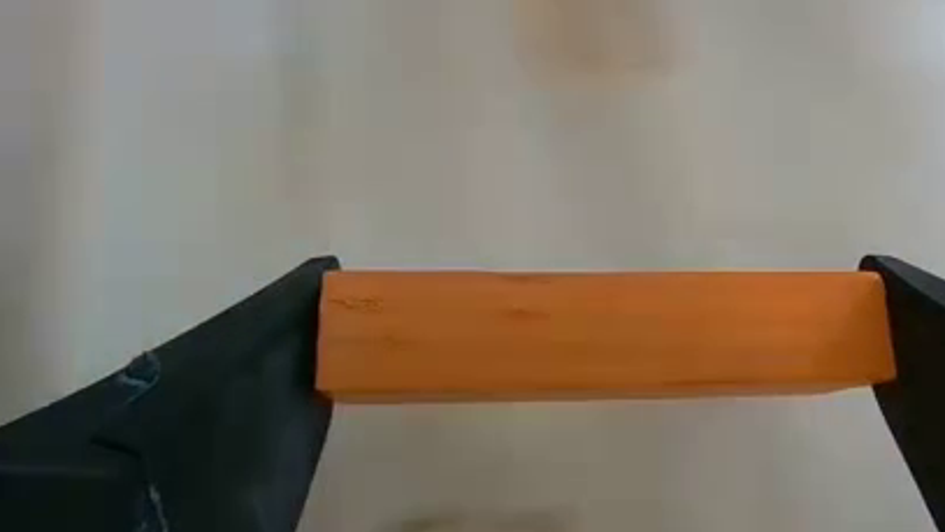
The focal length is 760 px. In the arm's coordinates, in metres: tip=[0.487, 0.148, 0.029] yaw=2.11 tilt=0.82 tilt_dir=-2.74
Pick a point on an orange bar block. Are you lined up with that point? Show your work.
Orange bar block: at (602, 333)
Going straight down, the gripper lands at: (619, 298)
Gap right in the picture ≈ -0.007 m
Gap up in the picture ≈ -0.009 m
Picture right, in the arm's axes = (cos(yaw), sin(yaw)) = (cos(2.11), sin(2.11)) = (-0.513, 0.858)
Picture up, in the arm's axes = (-sin(yaw), cos(yaw)) = (-0.858, -0.513)
Move = gap right × picture right + gap up × picture up = -0.007 × (-0.513, 0.858) + (-0.009) × (-0.858, -0.513) = (0.011, -0.001) m
Target = tip + move = (0.487, 0.148) + (0.011, -0.001) = (0.498, 0.147) m
Distance to move = √(0.011² + (-0.001)²) = 0.011 m
Lined up (within 0.02 m)? 0.011 < 0.02, so yes
